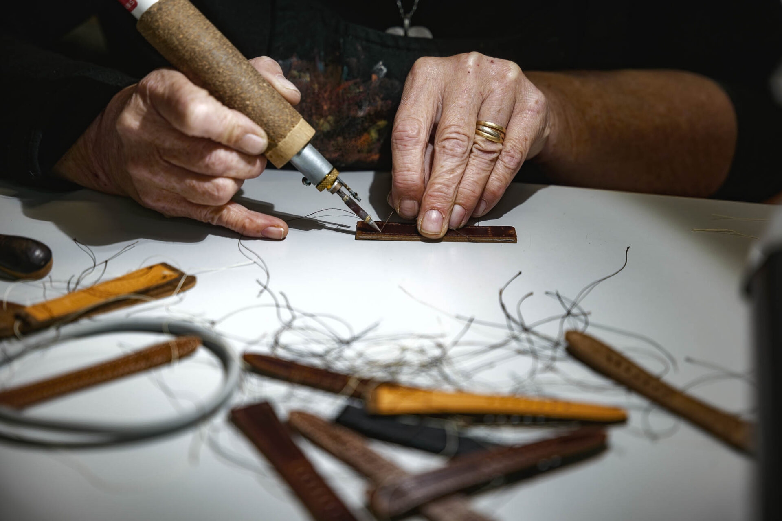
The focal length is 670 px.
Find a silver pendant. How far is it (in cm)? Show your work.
Location: (410, 30)
Endpoints: (386, 29), (431, 33)
Size in pixels = sqrt((431 - 386)**2 + (33 - 29)**2) = 45 px
Physical size ~ 2.7 cm
Distance = focal length * physical size / size in pixels = 670 * 2.7 / 45 = 40.2 cm
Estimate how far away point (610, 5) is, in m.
0.424
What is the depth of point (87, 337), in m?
0.239
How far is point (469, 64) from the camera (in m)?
0.335
